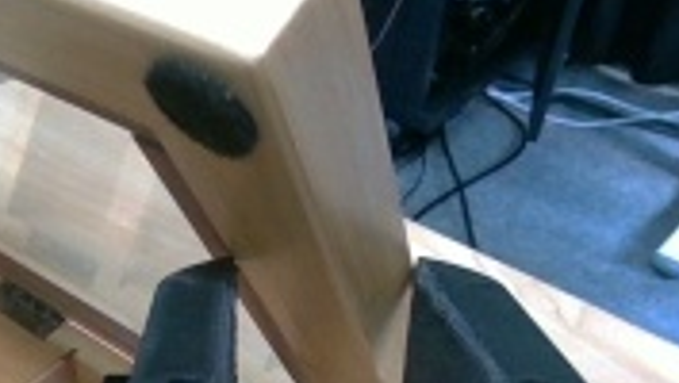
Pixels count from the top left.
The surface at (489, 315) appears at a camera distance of 0.090 meters.
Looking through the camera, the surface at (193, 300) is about 0.089 meters away.
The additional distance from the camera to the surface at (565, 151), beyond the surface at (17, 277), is 1.570 meters.
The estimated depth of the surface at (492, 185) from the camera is 1.744 meters.
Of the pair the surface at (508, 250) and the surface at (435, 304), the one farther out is the surface at (508, 250).
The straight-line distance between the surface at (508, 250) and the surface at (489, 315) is 1.499 meters.
